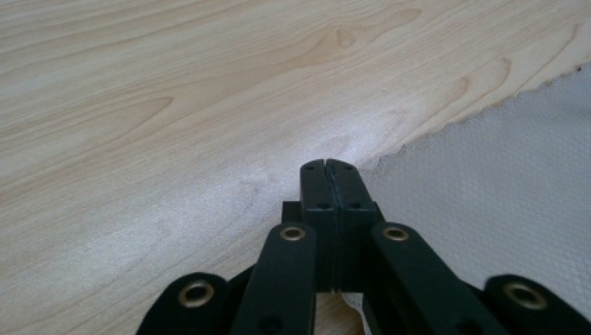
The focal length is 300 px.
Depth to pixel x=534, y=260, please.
About 13.2 centimetres.
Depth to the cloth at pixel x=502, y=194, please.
About 14.4 centimetres.
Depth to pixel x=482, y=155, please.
About 15.3 centimetres.
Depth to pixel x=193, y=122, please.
About 15.2 centimetres.
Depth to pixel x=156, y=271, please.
About 12.2 centimetres.
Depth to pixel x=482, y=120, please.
About 16.1 centimetres.
